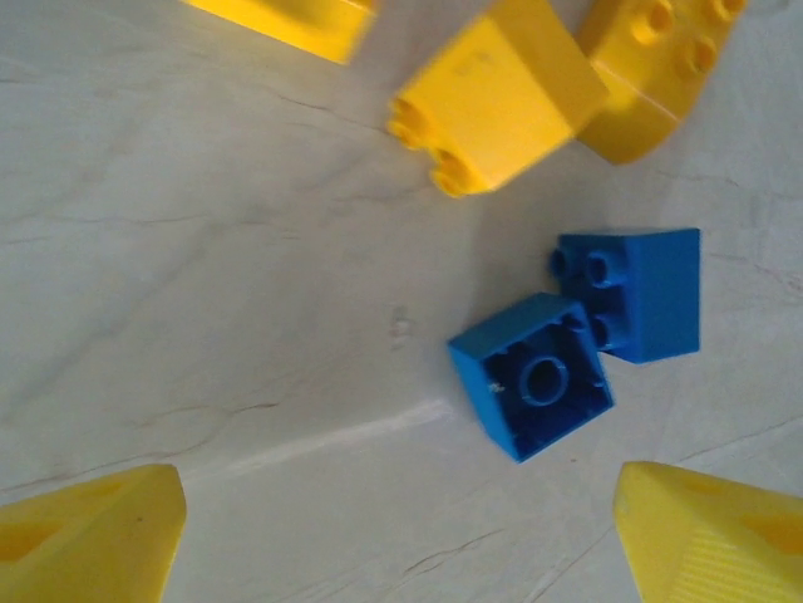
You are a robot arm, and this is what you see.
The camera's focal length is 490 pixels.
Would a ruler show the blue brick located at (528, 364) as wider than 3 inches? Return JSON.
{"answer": false}
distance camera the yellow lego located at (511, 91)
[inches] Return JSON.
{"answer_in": 4.1}
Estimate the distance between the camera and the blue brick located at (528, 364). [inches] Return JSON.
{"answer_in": 4.8}
